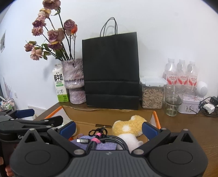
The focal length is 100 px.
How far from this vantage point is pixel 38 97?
2.735 feet

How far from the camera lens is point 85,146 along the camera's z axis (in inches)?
8.19

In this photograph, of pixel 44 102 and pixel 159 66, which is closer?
pixel 159 66

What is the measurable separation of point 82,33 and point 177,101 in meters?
0.60

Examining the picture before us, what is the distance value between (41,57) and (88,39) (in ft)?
0.88

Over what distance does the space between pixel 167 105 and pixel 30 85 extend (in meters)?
1.17

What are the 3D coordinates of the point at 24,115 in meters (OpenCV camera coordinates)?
(-0.204, 0.042, 0.180)

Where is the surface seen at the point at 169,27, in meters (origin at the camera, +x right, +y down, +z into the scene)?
(0.297, -0.352, 0.345)

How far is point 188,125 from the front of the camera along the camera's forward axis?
28.2 centimetres

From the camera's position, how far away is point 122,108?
1.501 ft

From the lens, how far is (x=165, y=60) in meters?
0.42

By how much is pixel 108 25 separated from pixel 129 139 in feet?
1.72

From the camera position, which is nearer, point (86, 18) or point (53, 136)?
point (53, 136)

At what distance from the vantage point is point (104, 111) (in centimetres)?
32.3

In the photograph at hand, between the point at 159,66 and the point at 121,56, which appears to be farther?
the point at 159,66

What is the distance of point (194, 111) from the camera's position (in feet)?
1.09

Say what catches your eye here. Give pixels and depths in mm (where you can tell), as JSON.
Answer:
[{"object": "cable", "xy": [104, 141]}, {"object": "box", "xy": [109, 114], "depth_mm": 320}]

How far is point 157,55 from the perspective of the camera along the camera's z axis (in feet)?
1.40
